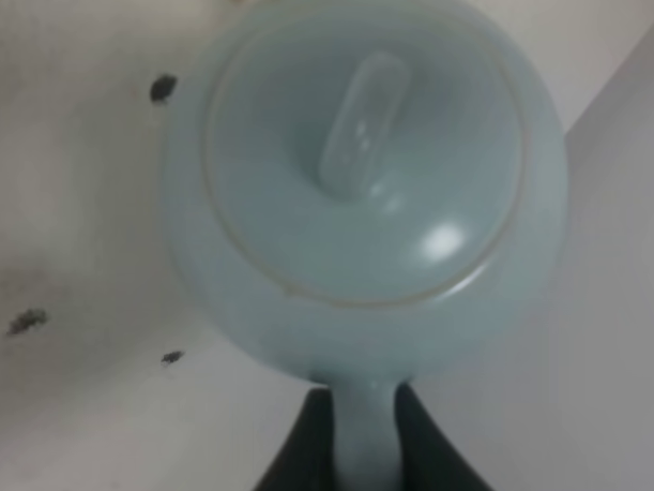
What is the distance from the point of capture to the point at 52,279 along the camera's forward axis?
0.650 ft

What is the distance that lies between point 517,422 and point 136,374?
0.272 m

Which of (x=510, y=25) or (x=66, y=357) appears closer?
(x=66, y=357)

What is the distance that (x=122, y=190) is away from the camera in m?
0.198

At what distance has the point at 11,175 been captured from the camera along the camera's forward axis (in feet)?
0.558

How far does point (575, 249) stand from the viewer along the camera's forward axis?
1.439 ft

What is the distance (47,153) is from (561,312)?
1.157 ft

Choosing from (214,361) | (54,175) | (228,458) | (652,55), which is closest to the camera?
(54,175)

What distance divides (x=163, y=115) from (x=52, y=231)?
46 millimetres

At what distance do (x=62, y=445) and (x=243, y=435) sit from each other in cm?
12.1

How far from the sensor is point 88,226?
0.197 m

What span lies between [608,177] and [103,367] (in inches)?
13.74

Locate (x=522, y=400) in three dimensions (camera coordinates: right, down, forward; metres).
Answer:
(0.129, 0.102, 0.430)

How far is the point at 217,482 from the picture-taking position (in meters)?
0.367

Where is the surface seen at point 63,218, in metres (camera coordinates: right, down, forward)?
(-0.075, -0.008, 0.189)

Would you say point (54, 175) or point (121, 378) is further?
point (121, 378)

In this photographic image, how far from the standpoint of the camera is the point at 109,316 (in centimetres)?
22.5

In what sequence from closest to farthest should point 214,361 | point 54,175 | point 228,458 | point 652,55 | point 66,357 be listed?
point 54,175 → point 66,357 → point 214,361 → point 228,458 → point 652,55

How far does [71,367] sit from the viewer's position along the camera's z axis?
8.88 inches

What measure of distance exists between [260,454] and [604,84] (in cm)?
31.5

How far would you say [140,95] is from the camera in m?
0.184

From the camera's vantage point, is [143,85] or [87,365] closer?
[143,85]

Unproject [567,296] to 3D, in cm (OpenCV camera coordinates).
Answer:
(16.0, 3.4, 43.4)
